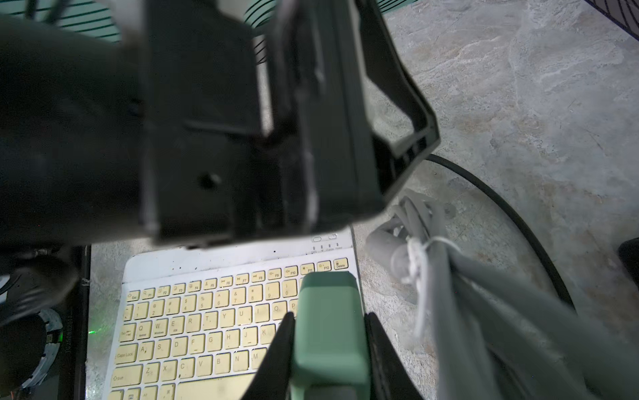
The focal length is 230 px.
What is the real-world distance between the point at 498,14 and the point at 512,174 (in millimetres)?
240

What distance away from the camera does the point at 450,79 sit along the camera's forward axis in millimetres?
285

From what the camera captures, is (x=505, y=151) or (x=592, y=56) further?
(x=592, y=56)

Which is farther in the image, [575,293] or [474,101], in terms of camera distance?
[474,101]

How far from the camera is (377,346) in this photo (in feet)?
0.244

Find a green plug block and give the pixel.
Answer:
[326, 311]

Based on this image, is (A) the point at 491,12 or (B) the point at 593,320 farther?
(A) the point at 491,12

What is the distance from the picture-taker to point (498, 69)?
0.921 feet

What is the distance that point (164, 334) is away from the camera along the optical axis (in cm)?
22.4

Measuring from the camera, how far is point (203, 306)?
228 millimetres

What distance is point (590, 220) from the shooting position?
21.0 centimetres

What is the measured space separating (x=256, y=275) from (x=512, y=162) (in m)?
0.294

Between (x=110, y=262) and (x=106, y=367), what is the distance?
9.6 centimetres

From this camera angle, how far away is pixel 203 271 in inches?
9.44

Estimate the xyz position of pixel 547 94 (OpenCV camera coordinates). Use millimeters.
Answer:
(274, -118, 260)

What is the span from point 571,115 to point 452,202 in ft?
0.575

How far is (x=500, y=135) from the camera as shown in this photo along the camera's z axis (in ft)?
0.822

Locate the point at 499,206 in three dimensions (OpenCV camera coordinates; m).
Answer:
(0.184, 0.006, 0.224)
